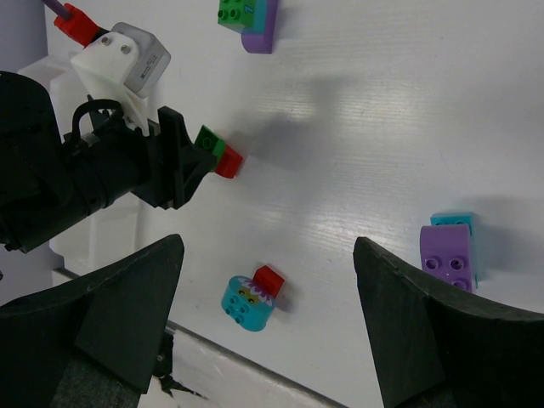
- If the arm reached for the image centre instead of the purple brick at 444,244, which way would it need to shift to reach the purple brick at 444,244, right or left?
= right
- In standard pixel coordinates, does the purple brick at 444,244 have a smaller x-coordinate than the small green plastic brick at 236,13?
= no
